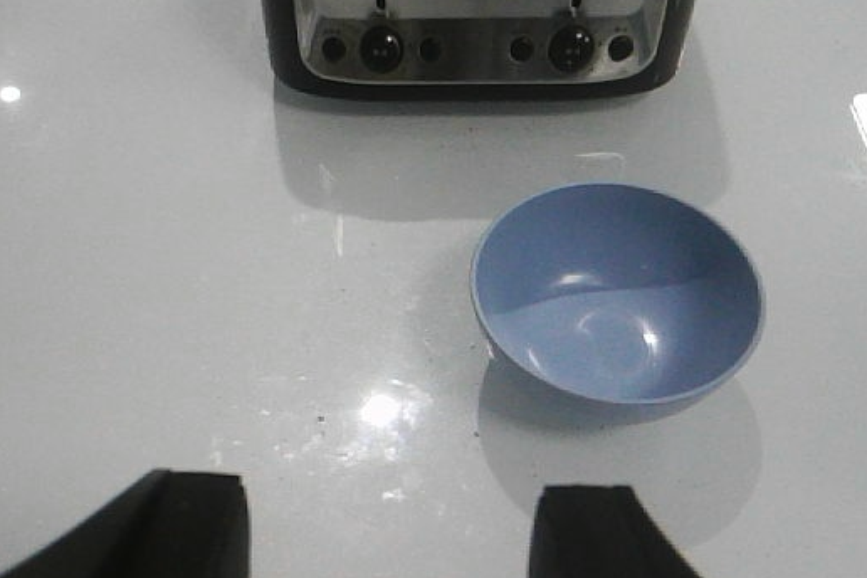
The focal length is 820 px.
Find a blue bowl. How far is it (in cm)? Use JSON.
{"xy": [612, 289], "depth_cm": 44.3}
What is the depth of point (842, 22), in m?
0.584
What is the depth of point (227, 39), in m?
0.597
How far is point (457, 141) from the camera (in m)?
0.526
